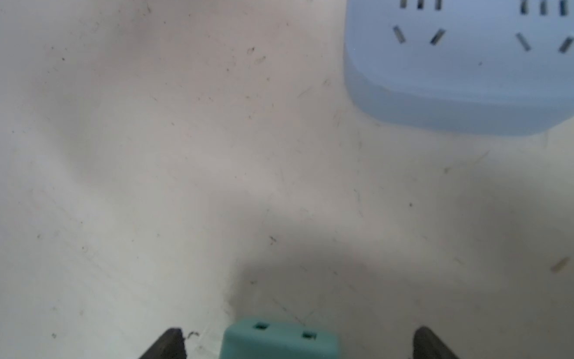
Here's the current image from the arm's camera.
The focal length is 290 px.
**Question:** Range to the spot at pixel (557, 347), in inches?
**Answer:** I'd estimate 4.0in.

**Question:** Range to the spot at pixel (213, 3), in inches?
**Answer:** I'd estimate 6.4in.

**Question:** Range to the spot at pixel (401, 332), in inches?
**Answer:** I'd estimate 4.4in.

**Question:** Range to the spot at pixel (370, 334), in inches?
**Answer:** I'd estimate 4.5in.

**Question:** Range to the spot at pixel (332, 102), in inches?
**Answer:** I'd estimate 5.4in.

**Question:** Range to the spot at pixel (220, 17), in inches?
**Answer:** I'd estimate 6.3in.

